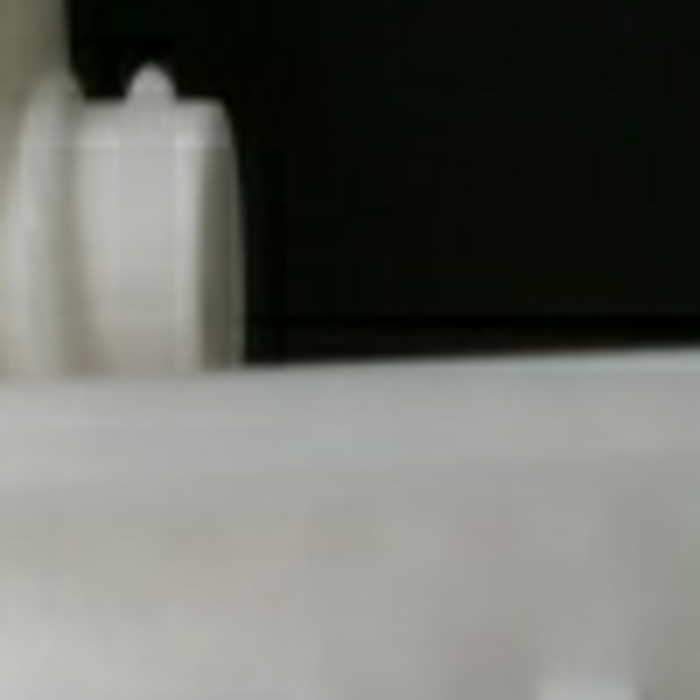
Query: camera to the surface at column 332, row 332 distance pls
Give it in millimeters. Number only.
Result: 149
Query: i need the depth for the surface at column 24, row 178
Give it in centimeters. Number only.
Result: 11.5
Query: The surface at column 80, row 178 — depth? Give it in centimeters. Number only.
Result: 11.5
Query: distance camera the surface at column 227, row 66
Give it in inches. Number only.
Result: 5.7
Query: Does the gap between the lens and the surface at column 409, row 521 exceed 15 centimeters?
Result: No.
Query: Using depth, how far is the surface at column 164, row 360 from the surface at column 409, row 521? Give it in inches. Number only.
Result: 1.1
